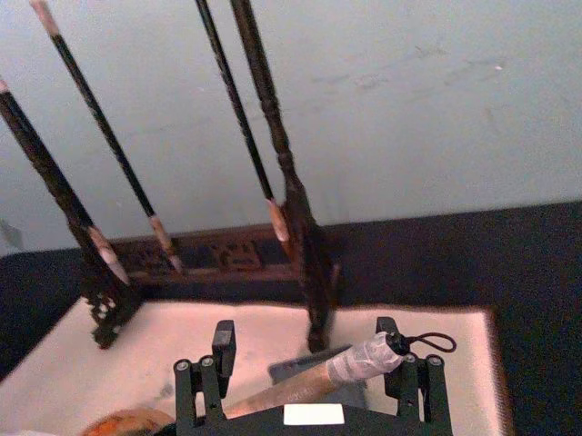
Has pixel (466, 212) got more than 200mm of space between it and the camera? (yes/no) Yes.
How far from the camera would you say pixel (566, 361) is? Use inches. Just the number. 9.7
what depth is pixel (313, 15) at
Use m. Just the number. 0.360
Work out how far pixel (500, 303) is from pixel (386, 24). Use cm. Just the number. 27.7
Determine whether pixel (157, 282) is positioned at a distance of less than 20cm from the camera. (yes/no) No.
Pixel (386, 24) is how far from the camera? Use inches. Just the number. 13.6
